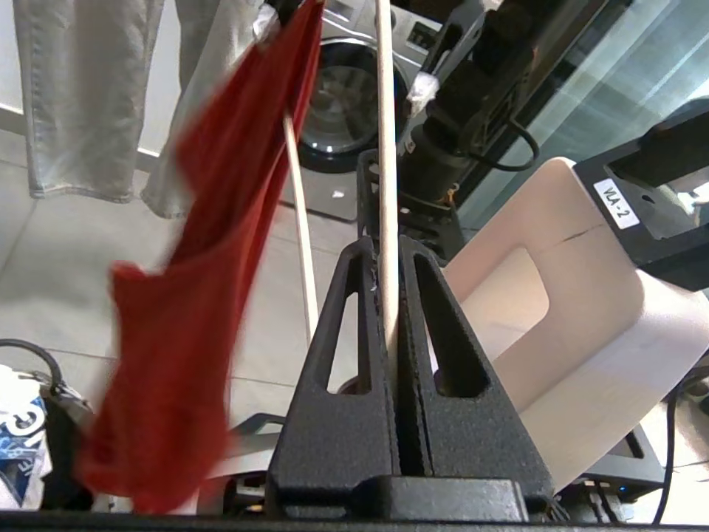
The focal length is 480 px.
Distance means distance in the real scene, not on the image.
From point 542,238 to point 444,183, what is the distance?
1.059ft

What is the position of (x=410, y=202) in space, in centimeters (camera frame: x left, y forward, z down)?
(-7.1, 62.6, -8.2)

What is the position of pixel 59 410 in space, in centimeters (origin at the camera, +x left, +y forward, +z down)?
(48.4, 76.5, 23.6)

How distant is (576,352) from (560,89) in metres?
1.565

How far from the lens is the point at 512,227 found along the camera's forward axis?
1.132ft

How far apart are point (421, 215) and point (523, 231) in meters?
0.307

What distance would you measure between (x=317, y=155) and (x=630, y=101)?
3.448 feet

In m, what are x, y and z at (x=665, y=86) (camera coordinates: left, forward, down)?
(-1.001, 1.577, -0.581)

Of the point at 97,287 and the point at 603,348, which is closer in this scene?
the point at 603,348

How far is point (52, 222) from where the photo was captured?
1424mm

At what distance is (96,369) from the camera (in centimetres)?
120.0

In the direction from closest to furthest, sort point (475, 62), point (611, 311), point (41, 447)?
1. point (611, 311)
2. point (475, 62)
3. point (41, 447)

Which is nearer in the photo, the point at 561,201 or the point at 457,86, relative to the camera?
the point at 561,201

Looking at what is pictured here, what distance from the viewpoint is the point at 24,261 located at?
130.7 centimetres

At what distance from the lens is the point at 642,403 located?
29.8 cm

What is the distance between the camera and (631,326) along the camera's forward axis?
0.245 meters

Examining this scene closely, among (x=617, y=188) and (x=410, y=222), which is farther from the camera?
(x=410, y=222)

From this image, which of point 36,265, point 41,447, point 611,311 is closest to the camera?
point 611,311

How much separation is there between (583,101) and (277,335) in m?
1.266

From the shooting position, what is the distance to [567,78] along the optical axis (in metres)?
1.574

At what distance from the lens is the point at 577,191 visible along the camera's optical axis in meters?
0.303

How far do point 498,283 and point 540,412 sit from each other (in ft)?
0.340

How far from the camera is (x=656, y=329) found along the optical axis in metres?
0.249
